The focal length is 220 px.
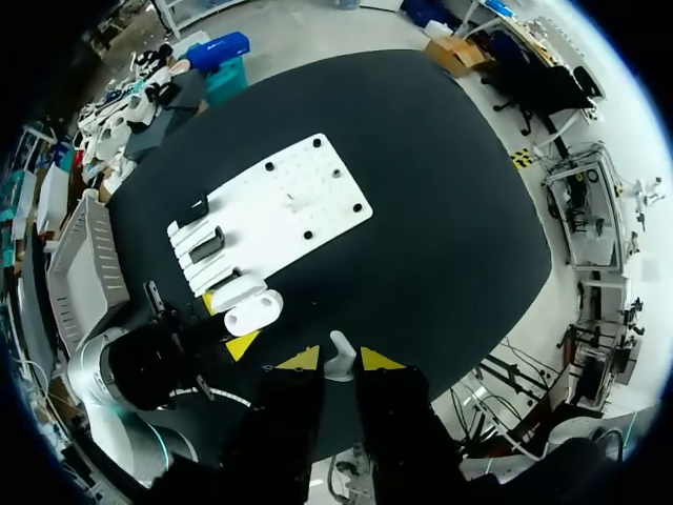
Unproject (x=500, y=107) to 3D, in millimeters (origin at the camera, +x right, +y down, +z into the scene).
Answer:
(1372, -1352, 1174)

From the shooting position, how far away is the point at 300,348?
0.315 meters

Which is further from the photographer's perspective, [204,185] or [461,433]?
[461,433]

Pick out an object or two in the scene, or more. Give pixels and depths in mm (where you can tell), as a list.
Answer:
- small white earbud (340,355)
- open case (253,311): 159 mm

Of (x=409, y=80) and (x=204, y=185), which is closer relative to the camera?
(x=204, y=185)

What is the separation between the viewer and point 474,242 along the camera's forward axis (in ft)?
1.139

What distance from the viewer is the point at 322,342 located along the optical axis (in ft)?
1.046

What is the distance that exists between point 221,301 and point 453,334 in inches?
14.34

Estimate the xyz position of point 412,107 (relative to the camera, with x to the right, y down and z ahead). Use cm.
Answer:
(13.8, -30.2, 33.4)

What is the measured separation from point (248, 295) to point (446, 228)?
31.8 cm

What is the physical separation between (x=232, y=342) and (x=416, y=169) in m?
0.356

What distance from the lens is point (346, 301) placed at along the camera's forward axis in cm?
32.2

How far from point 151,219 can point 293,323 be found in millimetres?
316

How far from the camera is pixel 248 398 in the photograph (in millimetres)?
306

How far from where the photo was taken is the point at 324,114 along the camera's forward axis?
31.4 centimetres

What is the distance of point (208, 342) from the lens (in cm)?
16.1

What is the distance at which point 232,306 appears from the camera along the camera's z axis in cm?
15.7

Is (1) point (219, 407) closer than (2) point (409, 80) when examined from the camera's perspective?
Yes
